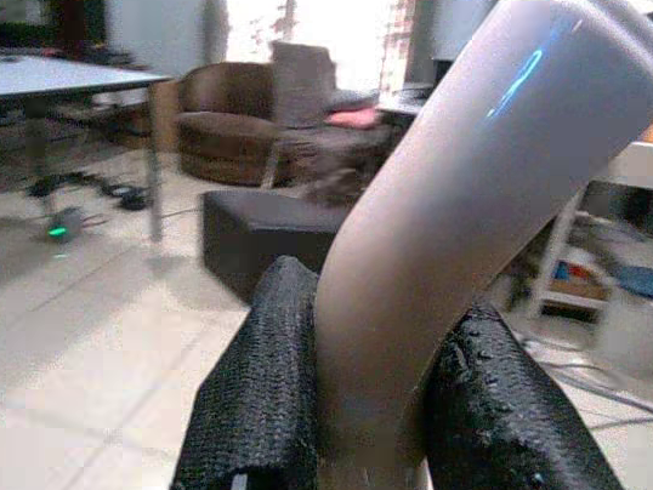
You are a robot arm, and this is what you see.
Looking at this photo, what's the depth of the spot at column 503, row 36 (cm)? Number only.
6.5

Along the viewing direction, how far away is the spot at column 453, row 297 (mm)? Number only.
65

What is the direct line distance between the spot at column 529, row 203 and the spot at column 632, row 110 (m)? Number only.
0.018

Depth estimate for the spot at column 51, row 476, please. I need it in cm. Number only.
94.1

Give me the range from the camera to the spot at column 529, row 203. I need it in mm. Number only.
63

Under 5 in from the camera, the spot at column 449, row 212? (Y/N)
Y

